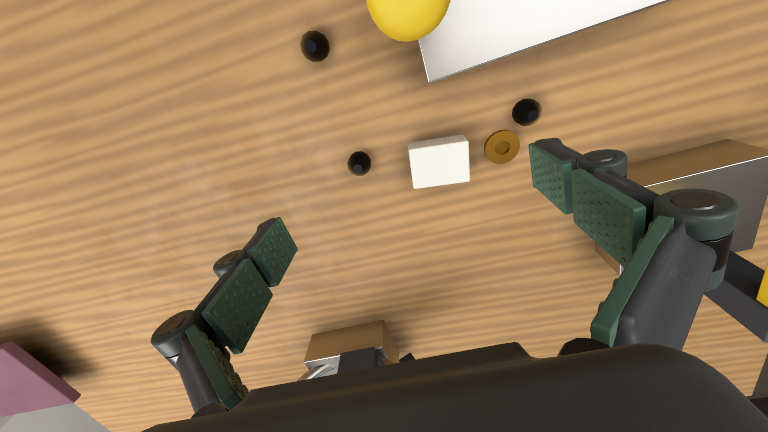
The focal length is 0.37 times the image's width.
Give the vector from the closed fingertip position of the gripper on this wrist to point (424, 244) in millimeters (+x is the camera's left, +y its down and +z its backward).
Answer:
(-43, 45, -224)

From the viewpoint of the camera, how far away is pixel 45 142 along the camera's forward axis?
0.35 meters

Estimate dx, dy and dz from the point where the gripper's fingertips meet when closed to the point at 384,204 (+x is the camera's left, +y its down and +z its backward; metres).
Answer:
(0.009, -0.006, -0.199)

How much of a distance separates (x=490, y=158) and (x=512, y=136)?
3.0 cm

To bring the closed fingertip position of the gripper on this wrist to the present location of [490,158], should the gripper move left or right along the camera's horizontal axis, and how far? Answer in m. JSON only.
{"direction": "right", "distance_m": 0.106}

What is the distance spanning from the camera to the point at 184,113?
0.33 meters

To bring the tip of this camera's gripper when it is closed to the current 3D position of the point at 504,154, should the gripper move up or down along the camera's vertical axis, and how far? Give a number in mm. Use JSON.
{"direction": "up", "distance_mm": 58}

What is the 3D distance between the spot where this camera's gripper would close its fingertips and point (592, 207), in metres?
0.09

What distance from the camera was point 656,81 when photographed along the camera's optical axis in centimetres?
29.5

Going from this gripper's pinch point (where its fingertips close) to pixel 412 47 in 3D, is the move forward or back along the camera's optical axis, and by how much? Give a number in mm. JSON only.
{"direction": "forward", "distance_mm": 119}

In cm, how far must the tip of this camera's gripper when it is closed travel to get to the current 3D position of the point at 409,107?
17.9

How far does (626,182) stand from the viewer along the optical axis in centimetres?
10.1

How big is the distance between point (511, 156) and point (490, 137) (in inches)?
1.28

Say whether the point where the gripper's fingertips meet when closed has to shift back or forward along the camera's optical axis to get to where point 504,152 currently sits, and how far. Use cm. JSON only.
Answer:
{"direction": "forward", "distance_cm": 16.2}

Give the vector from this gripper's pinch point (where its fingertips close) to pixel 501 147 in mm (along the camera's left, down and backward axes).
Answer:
(-118, -66, -161)

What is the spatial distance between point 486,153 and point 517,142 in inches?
1.29

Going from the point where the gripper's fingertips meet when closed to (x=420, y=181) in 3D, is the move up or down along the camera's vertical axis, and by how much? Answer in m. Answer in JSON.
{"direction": "up", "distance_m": 0.029}

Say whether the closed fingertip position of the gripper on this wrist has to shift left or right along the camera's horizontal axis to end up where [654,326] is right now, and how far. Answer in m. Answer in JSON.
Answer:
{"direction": "right", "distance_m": 0.046}

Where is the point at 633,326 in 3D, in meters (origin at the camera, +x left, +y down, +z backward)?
(-0.050, 0.022, -0.061)

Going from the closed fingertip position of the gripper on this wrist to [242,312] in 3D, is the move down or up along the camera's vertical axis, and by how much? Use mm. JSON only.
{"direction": "down", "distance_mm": 49}
